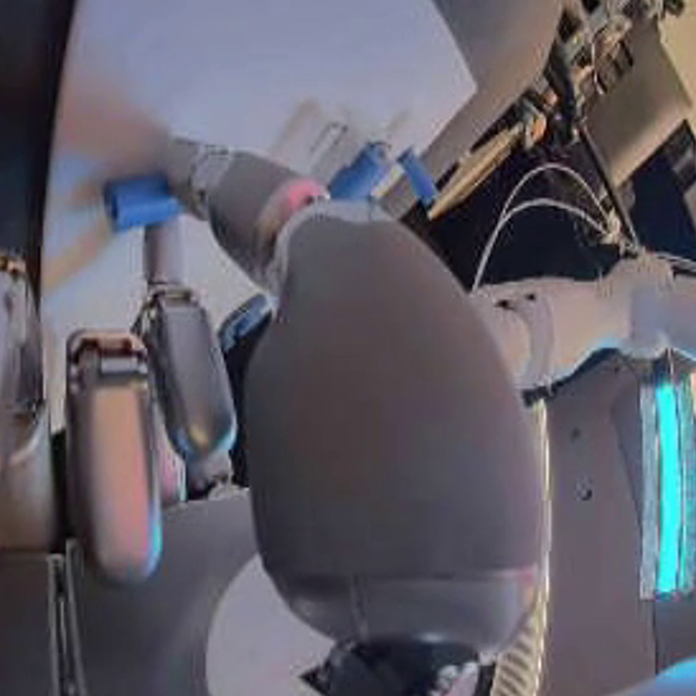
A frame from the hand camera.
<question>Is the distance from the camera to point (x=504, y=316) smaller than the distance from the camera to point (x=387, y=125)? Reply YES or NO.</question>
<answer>NO</answer>
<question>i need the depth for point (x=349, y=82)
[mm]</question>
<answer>148</answer>
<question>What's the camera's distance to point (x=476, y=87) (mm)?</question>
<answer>324</answer>
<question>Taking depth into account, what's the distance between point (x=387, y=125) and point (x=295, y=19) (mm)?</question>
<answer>142</answer>
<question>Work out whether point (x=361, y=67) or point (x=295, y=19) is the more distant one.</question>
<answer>point (x=361, y=67)</answer>
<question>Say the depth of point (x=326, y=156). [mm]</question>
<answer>161</answer>
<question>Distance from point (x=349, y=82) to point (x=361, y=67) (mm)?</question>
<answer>9</answer>
